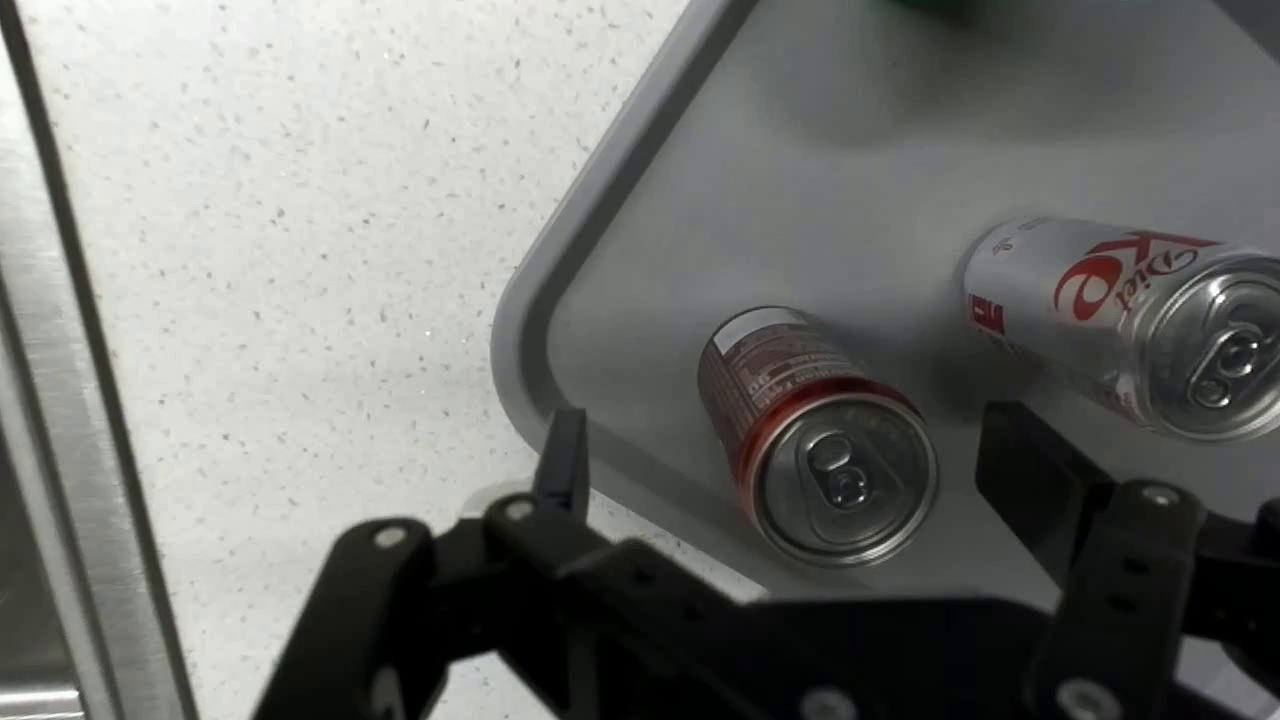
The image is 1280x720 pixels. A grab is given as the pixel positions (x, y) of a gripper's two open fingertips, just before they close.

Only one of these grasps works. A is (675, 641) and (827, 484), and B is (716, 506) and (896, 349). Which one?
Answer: B

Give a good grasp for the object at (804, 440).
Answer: [[714, 509], [916, 367]]

